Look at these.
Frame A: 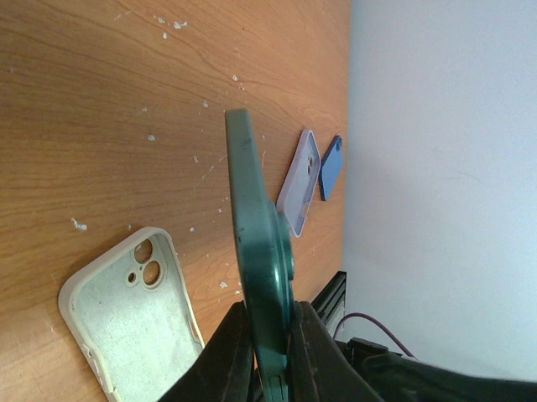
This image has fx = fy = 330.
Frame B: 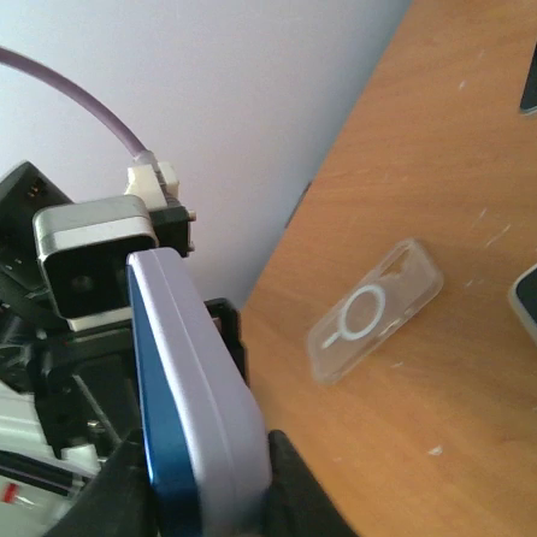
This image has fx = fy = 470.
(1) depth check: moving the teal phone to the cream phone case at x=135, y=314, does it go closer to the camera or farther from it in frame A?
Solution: farther
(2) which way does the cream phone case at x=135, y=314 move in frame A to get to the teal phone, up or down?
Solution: up
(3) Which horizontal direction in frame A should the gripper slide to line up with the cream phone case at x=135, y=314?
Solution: left
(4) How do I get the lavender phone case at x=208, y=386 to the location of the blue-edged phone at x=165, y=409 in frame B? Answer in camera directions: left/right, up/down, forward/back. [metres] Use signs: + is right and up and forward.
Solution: -0.007, -0.004, 0.001
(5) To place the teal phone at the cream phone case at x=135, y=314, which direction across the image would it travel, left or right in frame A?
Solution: left
